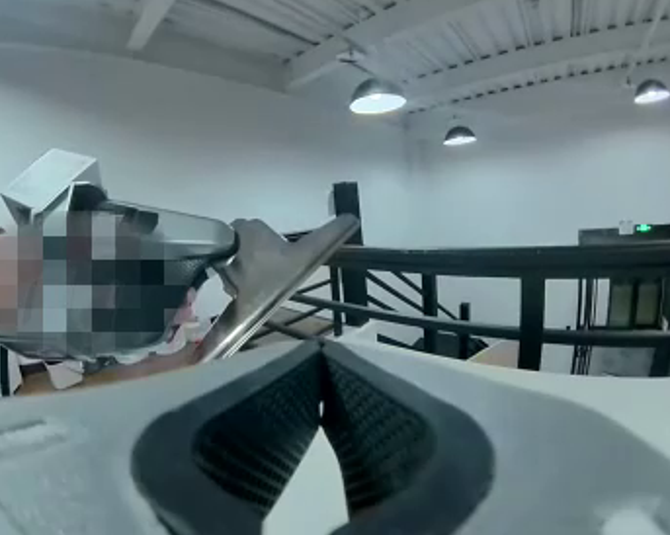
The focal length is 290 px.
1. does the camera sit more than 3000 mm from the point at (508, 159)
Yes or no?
Yes.
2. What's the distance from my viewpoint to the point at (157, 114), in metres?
2.227 m.
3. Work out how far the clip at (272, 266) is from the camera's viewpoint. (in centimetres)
22.1 cm.
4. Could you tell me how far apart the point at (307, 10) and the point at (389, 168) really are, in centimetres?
344.1 cm.
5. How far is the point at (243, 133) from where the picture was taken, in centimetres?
293.7 cm.
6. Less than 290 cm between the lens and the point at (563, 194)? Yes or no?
No.
